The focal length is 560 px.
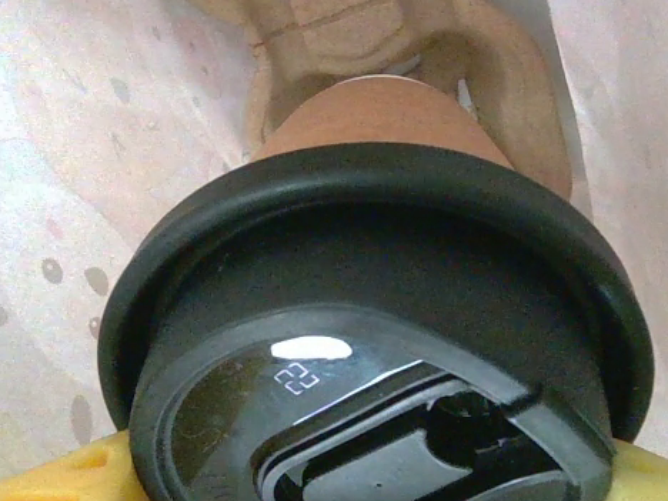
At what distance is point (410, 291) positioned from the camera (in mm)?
72

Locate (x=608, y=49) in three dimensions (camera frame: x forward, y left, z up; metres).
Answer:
(0.203, -0.101, 0.074)

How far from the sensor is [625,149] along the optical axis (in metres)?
0.221

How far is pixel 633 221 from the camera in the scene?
238 mm

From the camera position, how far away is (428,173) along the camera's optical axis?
3.03 inches

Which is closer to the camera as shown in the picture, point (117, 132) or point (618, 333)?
point (618, 333)

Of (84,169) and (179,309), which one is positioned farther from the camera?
(84,169)

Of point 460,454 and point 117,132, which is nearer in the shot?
point 460,454

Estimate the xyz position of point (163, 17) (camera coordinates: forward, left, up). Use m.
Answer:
(0.233, 0.069, 0.094)

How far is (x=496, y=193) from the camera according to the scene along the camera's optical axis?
0.077 meters

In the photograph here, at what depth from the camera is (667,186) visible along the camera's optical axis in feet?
0.741

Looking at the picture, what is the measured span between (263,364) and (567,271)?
47mm

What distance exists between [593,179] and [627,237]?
3.5 centimetres

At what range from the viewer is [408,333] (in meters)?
0.068

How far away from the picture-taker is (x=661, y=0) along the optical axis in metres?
0.190

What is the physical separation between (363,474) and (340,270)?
0.111ft

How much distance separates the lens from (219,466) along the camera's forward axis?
0.085 meters

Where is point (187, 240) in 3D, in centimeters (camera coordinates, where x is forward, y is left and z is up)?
(8.3, 2.1, 0.1)

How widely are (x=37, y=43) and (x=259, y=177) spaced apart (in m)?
0.216

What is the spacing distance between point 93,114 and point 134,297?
7.89 inches

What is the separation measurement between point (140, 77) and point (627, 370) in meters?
0.227
